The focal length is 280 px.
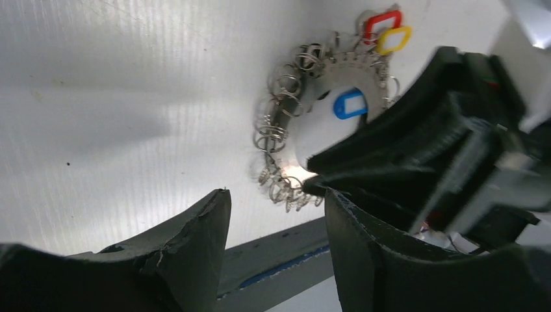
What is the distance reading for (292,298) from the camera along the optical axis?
1.217 ft

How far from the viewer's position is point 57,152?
149mm

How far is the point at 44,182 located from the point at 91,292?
14.2cm

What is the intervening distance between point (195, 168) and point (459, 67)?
17.3 cm

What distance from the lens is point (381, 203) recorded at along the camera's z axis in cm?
18.8

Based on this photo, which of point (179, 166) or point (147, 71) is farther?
point (179, 166)

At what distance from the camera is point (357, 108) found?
270 mm

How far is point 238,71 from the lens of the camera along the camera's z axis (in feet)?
0.628

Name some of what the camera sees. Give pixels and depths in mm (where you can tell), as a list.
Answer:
- keyring (277,130)
- blue key (349,105): 263 mm

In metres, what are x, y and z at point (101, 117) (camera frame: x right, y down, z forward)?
(-0.097, -0.021, 0.154)

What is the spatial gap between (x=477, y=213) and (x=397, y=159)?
53mm

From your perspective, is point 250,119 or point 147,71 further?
point 250,119

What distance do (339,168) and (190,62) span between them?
11.6 cm

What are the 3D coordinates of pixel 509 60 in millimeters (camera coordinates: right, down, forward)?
(113, -46, 137)

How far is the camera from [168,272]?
6.9cm

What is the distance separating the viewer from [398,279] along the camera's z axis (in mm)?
56

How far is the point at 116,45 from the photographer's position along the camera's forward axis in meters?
0.146

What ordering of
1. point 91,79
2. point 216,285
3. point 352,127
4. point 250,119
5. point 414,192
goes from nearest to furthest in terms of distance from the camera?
point 216,285
point 91,79
point 414,192
point 250,119
point 352,127
